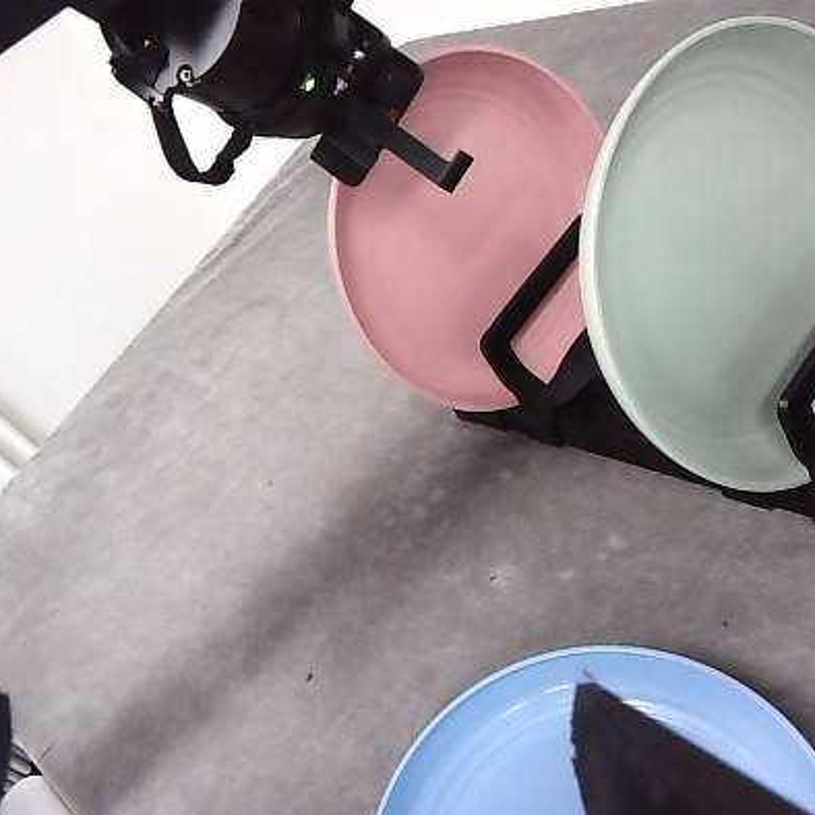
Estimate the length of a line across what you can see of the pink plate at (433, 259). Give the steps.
True size: about 18.8 cm
Opposite edges: (396, 374), (508, 51)
Size in the image = sqrt((508 - 396)^2 + (374 - 51)^2) = 342 px
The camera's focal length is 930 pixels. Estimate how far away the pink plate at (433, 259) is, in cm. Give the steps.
Depth = focal length * true size / size in the image = 930 * 18.8 / 342 = 51.1 cm
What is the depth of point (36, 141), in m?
1.523
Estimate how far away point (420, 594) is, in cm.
54.2
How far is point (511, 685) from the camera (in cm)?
44.2
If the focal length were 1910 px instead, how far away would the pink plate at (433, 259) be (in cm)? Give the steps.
Depth = focal length * true size / size in the image = 1910 * 18.8 / 342 = 105.0 cm
